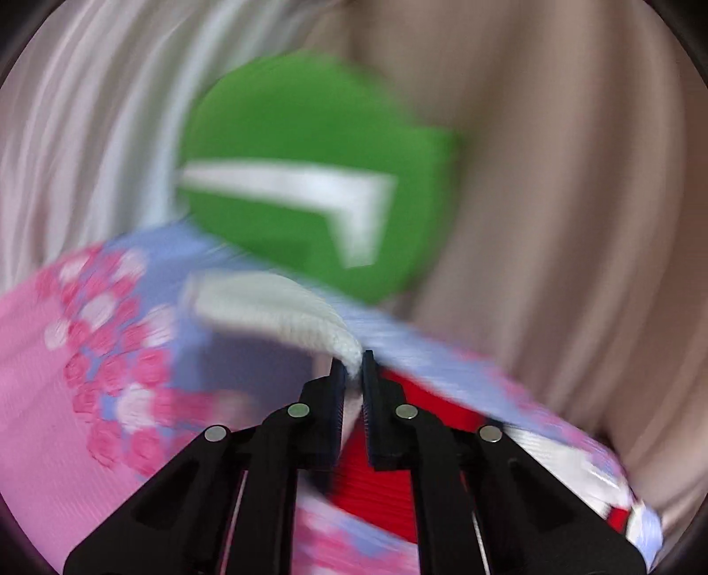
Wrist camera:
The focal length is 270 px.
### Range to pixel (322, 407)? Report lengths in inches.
3.2

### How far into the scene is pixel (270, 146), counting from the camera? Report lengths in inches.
9.4

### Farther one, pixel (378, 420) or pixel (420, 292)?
pixel (420, 292)

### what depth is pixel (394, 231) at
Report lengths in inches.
11.2

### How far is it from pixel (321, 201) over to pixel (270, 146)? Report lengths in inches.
3.1

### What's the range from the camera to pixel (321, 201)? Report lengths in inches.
10.3

